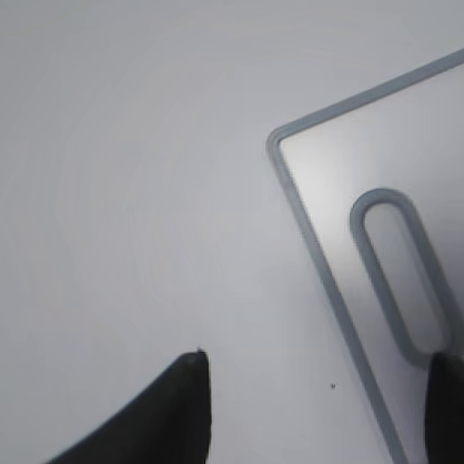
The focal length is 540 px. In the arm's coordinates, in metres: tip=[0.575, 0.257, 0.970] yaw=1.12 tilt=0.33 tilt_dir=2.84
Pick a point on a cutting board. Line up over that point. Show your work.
Cutting board: at (405, 177)
Going straight down, the gripper lands at: (330, 292)
Gap right in the picture ≈ 0.042 m
Gap up in the picture ≈ 0.068 m
Picture right, in the arm's axes = (cos(yaw), sin(yaw)) = (cos(1.12), sin(1.12)) = (0.436, 0.900)
Picture up, in the arm's axes = (-sin(yaw), cos(yaw)) = (-0.900, 0.436)
Move = gap right × picture right + gap up × picture up = 0.042 × (0.436, 0.900) + 0.068 × (-0.900, 0.436) = (-0.043, 0.067) m
New position = tip + move = (0.575, 0.257) + (-0.043, 0.067) = (0.532, 0.324) m
Length of the move = √((-0.043)² + 0.067²) = 0.080 m
Lined up before the move (within 0.02 m)? 0.080 ≥ 0.02, so no
